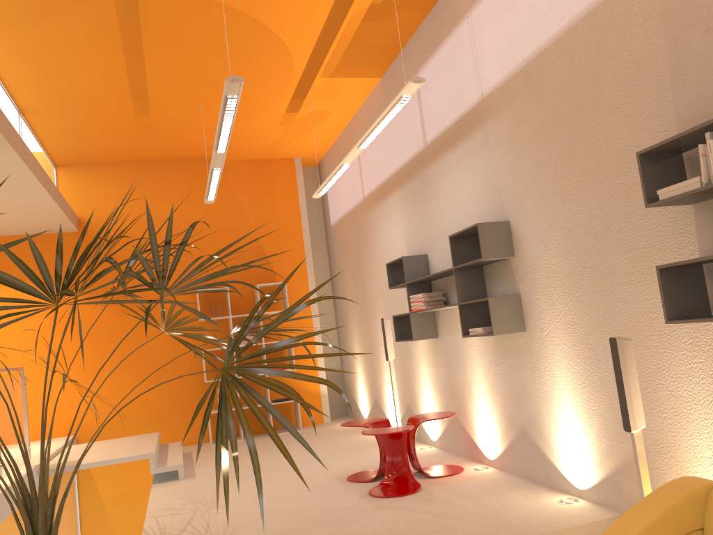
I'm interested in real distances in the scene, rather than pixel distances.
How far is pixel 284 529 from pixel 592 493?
1929mm

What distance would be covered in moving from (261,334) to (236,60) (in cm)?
402

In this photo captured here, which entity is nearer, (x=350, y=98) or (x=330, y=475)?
(x=330, y=475)

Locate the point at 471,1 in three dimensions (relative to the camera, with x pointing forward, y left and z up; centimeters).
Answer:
(464, -87, 199)

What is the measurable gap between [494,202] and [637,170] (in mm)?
1454

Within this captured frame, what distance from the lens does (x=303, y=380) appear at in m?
2.37

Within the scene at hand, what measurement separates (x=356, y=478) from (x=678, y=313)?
10.3 feet

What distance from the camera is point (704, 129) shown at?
2.51 metres

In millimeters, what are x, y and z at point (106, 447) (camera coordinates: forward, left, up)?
(6628, 2680, -1932)

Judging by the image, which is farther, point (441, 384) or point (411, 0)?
point (441, 384)

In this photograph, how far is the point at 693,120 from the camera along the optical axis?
2813 mm

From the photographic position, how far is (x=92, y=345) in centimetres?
798

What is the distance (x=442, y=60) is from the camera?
5185 mm

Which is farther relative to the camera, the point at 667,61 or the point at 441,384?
the point at 441,384

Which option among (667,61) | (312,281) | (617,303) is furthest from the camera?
(312,281)

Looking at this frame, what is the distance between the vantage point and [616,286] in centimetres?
339

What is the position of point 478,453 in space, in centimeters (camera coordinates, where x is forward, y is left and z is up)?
(516, -102, -155)

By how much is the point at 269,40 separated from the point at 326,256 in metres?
4.45

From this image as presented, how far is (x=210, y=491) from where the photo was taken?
5.29 m

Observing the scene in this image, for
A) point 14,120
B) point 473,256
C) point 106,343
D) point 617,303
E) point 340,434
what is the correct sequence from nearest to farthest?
point 617,303
point 473,256
point 14,120
point 340,434
point 106,343

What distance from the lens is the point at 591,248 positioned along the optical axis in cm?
356

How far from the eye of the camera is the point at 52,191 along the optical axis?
6.46 metres

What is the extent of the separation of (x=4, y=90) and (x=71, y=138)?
1.45 metres
